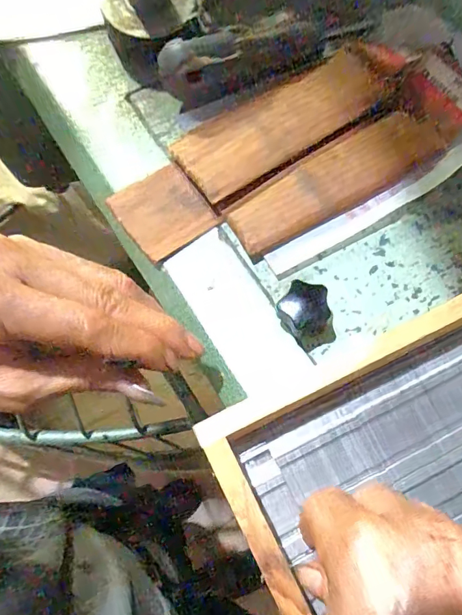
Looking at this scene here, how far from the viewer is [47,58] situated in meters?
0.367

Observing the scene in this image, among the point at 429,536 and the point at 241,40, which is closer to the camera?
the point at 429,536

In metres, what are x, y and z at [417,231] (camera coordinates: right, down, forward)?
(0.121, -0.047, 0.289)

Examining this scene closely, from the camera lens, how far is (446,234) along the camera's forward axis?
0.286 m

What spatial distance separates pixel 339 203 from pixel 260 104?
8.7cm

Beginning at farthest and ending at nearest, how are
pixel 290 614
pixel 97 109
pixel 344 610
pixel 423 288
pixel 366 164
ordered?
pixel 97 109, pixel 366 164, pixel 423 288, pixel 290 614, pixel 344 610

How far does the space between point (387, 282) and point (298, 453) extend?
120mm

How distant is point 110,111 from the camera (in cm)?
34.8

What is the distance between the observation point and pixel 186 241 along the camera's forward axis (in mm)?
296

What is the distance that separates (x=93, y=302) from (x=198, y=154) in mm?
140

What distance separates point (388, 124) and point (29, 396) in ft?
0.877

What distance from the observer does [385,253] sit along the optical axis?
0.933ft

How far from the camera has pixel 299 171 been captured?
30.1 centimetres

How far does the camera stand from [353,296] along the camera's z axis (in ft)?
0.901

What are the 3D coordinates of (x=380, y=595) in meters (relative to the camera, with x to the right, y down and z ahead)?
(0.044, 0.085, 0.118)

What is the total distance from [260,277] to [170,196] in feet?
0.264

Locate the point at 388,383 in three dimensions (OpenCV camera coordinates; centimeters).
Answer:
(8.9, 4.4, 24.3)

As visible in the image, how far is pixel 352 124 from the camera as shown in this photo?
1.021 ft

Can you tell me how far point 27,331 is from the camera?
0.663 feet

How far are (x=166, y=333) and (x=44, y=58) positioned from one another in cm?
24.6

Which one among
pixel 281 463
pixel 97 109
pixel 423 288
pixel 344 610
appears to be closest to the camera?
pixel 344 610

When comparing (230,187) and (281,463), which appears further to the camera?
(230,187)

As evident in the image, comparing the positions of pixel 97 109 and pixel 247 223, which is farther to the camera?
pixel 97 109
